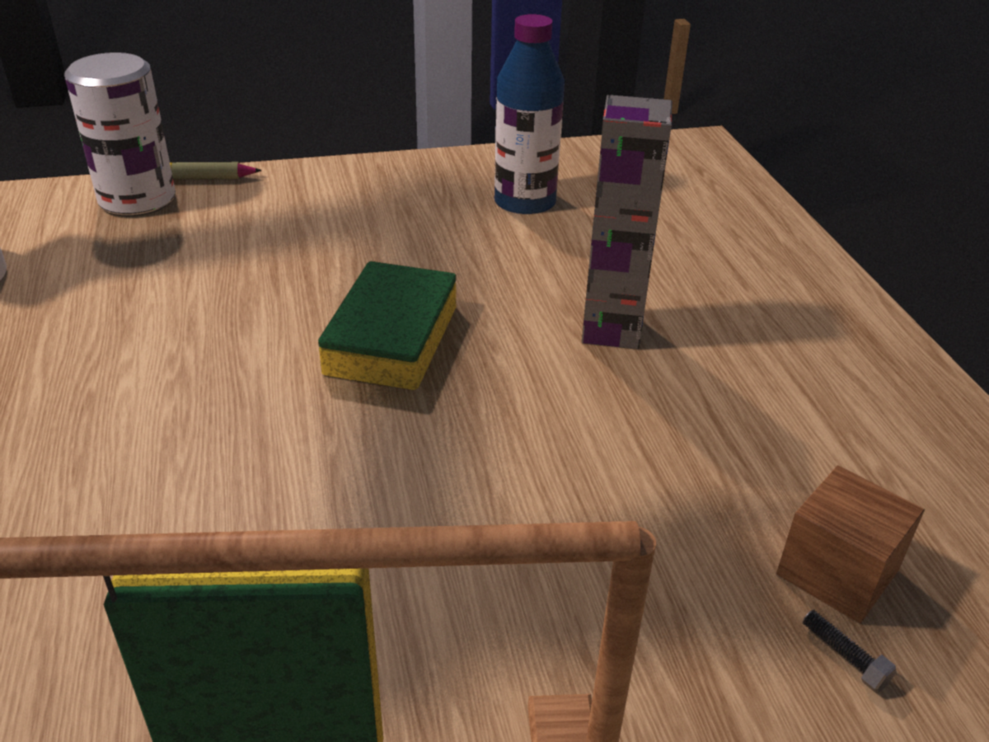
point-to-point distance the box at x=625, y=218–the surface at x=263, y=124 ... 2553 millimeters
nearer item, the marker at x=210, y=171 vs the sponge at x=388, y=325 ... The sponge
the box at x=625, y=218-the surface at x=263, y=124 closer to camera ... The box at x=625, y=218
